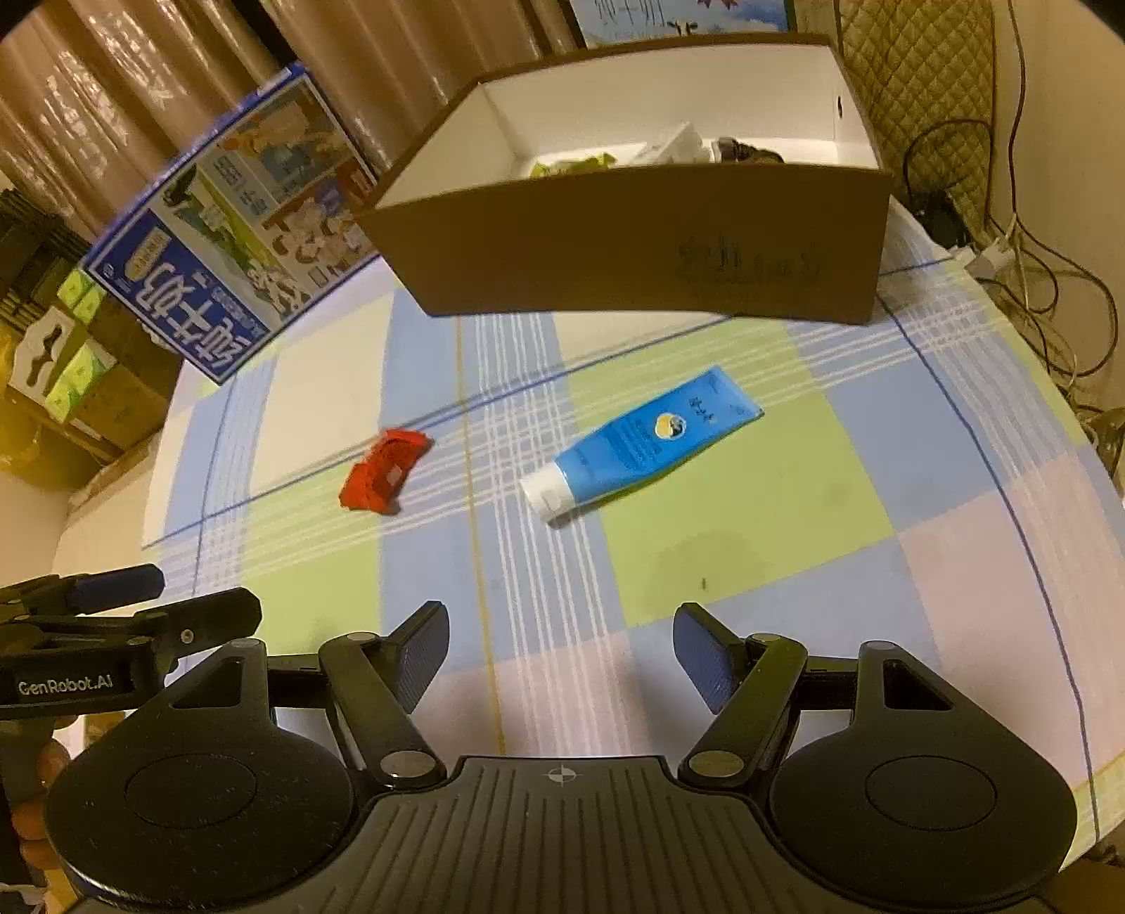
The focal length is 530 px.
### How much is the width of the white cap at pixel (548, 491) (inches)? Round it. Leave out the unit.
1

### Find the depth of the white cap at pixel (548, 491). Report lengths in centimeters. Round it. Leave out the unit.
28

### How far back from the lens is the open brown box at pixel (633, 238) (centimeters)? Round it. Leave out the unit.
29

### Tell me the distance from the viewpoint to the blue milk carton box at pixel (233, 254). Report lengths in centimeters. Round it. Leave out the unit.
40

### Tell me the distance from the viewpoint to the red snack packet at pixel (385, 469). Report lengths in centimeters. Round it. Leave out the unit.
34

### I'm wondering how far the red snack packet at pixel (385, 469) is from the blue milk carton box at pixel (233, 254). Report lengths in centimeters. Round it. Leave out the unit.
30

